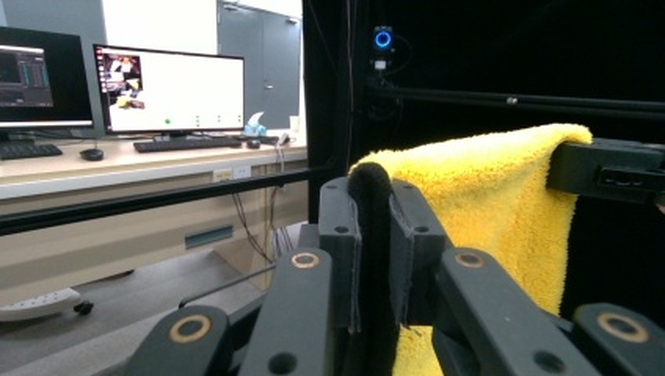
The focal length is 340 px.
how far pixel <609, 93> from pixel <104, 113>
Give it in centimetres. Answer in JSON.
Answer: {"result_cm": 173.8}
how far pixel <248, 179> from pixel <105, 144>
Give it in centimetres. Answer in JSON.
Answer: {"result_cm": 73.2}
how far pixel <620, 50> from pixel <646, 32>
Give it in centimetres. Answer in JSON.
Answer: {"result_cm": 5.5}
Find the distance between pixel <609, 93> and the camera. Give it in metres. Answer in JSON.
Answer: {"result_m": 0.862}
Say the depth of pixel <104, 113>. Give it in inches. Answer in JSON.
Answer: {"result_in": 55.0}
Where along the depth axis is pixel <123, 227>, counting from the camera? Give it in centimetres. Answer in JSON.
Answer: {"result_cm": 123.8}
